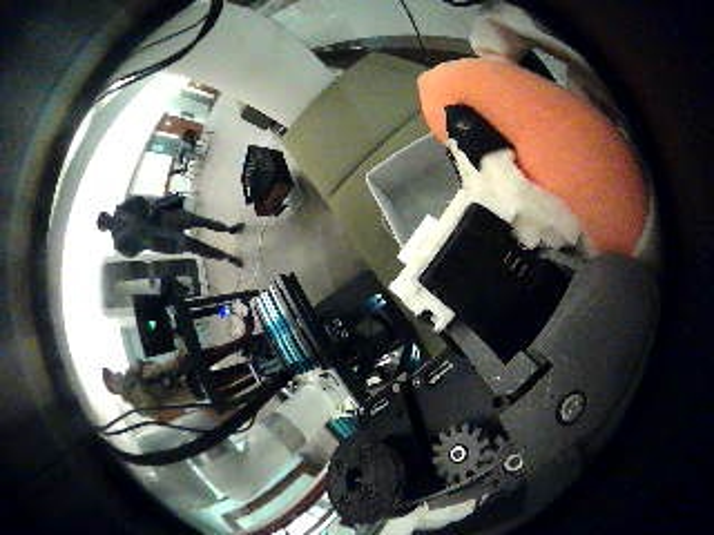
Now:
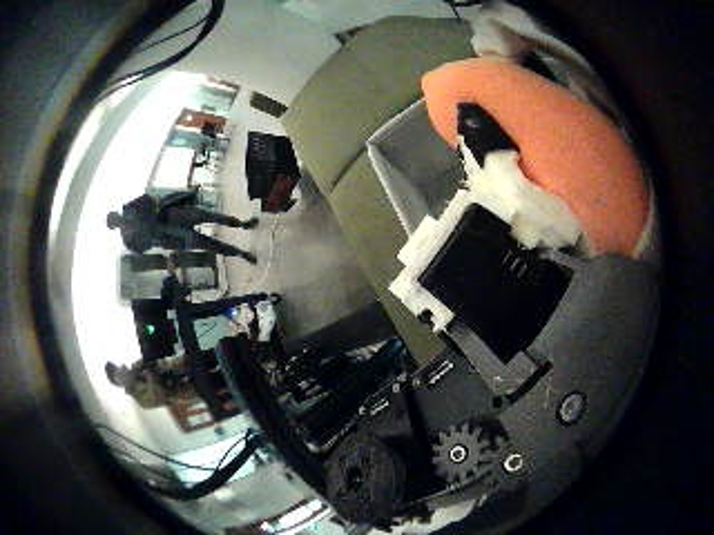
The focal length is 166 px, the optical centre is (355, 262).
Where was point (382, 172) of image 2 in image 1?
[373, 190]
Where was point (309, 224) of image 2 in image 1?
[300, 228]
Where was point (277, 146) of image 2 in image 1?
[276, 158]
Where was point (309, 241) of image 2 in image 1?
[298, 242]
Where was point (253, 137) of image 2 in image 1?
[253, 149]
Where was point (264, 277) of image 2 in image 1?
[253, 279]
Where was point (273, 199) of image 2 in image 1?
[268, 204]
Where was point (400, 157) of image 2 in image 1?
[379, 182]
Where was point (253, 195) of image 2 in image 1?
[252, 200]
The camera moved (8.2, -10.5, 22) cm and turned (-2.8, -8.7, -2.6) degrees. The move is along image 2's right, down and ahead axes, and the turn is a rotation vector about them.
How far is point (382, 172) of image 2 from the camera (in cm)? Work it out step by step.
In image 1: (373, 190)
Lens distortion: too large to triangulate
Estimated depth ≈ 13.5 cm
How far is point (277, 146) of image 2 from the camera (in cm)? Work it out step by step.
In image 1: (276, 158)
Lens distortion: too large to triangulate
Estimated depth ≈ 82.3 cm
